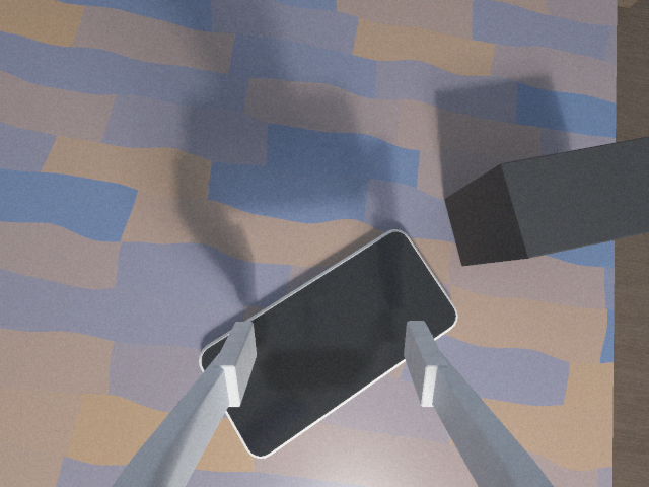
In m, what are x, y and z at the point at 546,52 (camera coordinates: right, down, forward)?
(0.177, -0.153, 0.237)

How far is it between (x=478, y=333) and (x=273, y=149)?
0.633 feet

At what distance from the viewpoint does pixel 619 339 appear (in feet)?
3.798

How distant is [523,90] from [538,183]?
129 mm

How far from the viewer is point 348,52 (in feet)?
0.747

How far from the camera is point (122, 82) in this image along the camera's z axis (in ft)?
0.705

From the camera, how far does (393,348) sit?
0.191 metres

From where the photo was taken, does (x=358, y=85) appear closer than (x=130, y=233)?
No

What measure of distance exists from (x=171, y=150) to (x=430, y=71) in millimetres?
203

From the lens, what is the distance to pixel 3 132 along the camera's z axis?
0.674 feet

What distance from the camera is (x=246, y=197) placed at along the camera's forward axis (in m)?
0.208

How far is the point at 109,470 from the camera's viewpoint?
0.180 metres

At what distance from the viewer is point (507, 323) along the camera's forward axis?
0.205m

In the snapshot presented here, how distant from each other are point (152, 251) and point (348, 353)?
0.147 meters

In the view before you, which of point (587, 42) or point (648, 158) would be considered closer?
point (648, 158)

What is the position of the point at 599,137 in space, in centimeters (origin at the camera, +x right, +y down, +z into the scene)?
(21.3, -8.2, 22.9)

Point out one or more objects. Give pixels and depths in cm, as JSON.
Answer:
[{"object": "phone", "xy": [334, 340], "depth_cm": 19.0}, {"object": "box", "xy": [553, 203], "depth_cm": 14.9}]

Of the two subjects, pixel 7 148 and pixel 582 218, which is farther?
pixel 7 148
